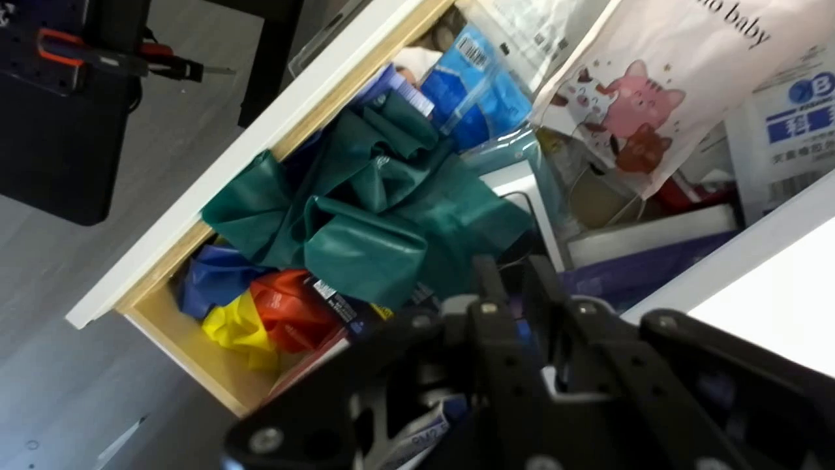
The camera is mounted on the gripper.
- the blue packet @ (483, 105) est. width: 3.2 in
